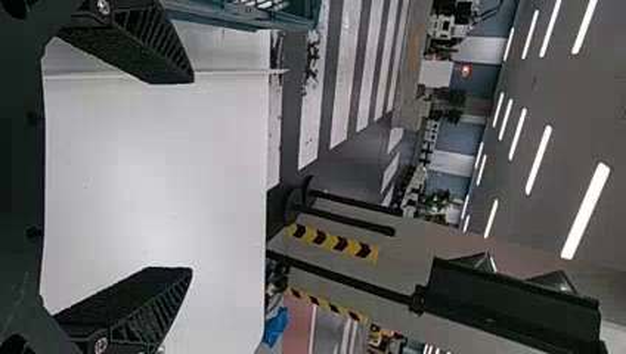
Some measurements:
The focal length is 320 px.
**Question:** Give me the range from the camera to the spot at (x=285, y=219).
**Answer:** It's about 2.7 meters away.

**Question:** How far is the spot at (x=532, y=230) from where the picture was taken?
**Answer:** 5.0 meters, roughly.

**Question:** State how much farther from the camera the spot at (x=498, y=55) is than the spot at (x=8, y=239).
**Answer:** Roughly 12.7 meters.

